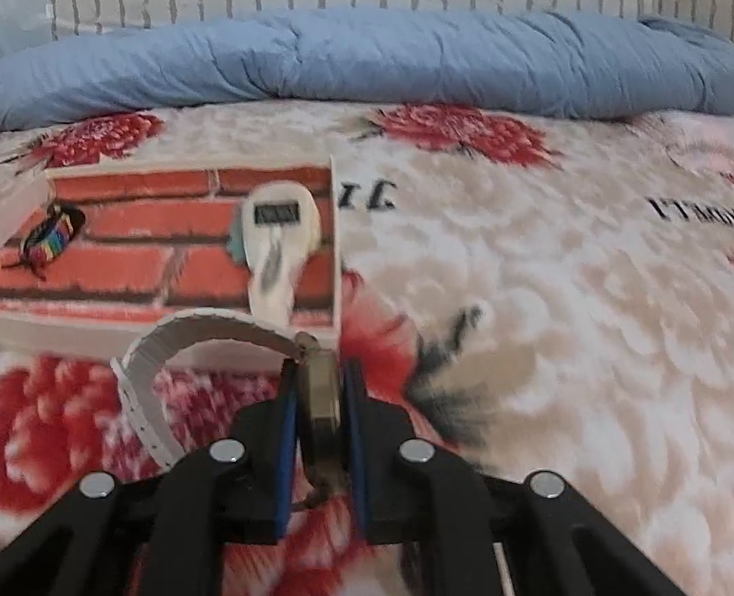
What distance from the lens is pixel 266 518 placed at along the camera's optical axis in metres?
0.063

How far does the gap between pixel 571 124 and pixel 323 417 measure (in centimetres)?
76.8

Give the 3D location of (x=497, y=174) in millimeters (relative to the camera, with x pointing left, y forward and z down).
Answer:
(-144, 435, -131)

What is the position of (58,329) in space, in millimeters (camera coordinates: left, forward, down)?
(178, 201, 23)

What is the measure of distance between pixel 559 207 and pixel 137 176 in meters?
0.437

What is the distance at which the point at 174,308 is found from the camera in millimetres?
265

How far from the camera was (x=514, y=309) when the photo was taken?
0.286 metres

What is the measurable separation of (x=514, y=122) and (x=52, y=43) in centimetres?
104.3

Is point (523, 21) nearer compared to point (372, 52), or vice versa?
point (372, 52)

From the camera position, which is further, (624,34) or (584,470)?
(624,34)

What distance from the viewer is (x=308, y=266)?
1.015ft

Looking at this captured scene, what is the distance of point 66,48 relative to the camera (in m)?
0.631

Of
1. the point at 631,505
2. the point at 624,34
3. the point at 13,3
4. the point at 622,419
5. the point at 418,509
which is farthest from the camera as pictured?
the point at 13,3

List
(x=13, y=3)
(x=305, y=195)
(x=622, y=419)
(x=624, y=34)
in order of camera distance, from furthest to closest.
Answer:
(x=13, y=3)
(x=624, y=34)
(x=305, y=195)
(x=622, y=419)

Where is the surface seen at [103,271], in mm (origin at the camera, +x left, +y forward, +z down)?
(206, 290, -18)

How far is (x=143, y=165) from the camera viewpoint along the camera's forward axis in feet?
1.255

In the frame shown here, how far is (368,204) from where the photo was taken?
39.5 centimetres

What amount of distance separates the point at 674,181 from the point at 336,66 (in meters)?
0.574

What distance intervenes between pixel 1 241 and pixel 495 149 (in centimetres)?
58.9

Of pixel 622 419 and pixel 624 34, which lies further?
pixel 624 34

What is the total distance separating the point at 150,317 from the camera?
0.845ft

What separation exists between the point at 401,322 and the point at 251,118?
47.0cm

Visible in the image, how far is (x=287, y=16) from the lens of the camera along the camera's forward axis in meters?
0.700
